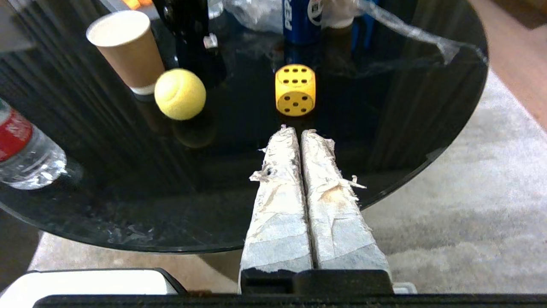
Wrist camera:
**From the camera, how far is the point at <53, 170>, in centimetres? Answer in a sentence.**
The z-distance from the camera to the point at <53, 170> is 33.8 centimetres.

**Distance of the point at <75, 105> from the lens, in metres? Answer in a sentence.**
The camera is separated from the point at <75, 105> by 0.424 metres.

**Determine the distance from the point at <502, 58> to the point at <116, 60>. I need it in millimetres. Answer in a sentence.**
The distance of the point at <502, 58> from the point at <116, 60> is about 1329 millimetres.

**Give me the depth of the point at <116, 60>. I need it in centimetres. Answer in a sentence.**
The camera is separated from the point at <116, 60> by 36.8 centimetres.

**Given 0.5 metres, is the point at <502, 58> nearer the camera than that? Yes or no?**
No.

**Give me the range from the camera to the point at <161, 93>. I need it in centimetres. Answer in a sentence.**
Looking through the camera, the point at <161, 93> is about 34.5 centimetres away.

